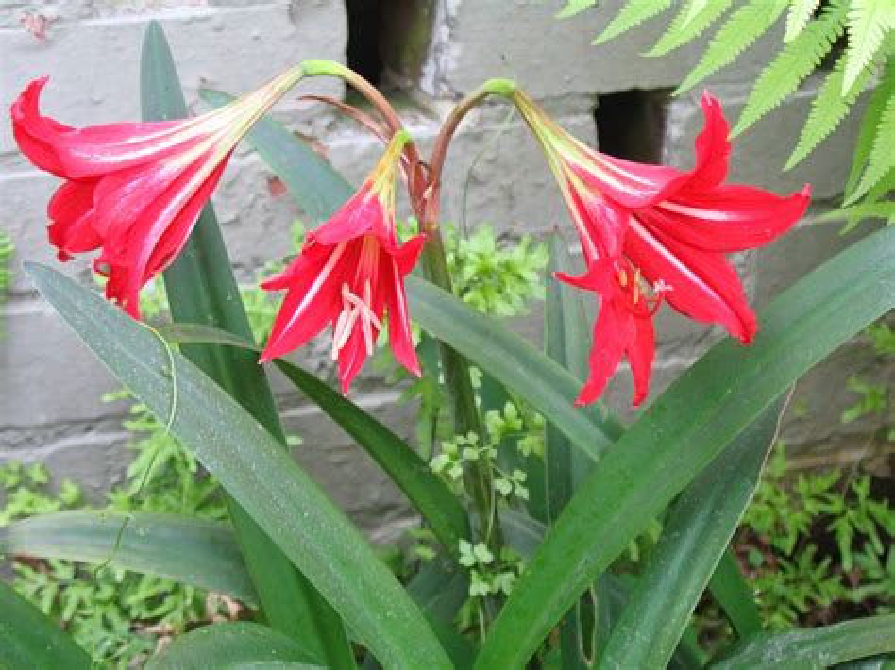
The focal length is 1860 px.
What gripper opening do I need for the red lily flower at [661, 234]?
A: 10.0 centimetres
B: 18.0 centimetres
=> A
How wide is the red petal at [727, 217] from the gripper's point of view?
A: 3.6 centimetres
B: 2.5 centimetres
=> B
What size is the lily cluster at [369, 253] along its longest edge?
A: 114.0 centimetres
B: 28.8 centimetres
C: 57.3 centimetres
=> B
